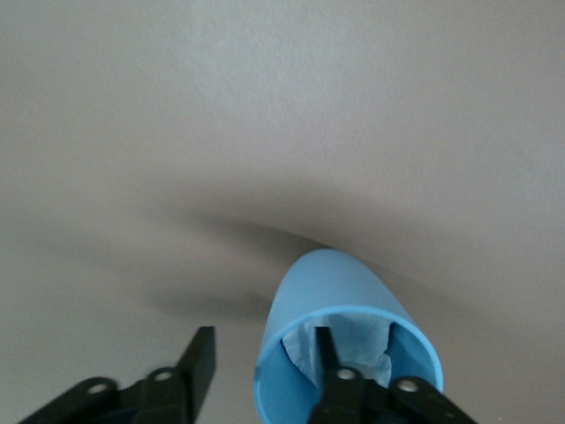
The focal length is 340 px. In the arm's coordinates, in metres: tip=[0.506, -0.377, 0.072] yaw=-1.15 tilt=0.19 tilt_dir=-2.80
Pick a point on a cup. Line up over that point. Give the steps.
Cup: at (340, 282)
Going straight down, the gripper lands at: (263, 345)
Error right in the image ≈ 0.037 m
Error up in the image ≈ 0.028 m
Image right, in the arm's axes = (cos(yaw), sin(yaw)) = (cos(-1.15), sin(-1.15)) = (0.408, -0.913)
Image up, in the arm's axes = (-sin(yaw), cos(yaw)) = (0.913, 0.408)
Move = error right · image right + error up · image up = 0.037 · (0.408, -0.913) + 0.028 · (0.913, 0.408) = (0.041, -0.022) m
New position = tip + move = (0.506, -0.377) + (0.041, -0.022) = (0.547, -0.399) m
Length of the move = √(0.041² + (-0.022)²) = 0.047 m
Lined up before the move (within 0.02 m)? 0.047 ≥ 0.02, so no
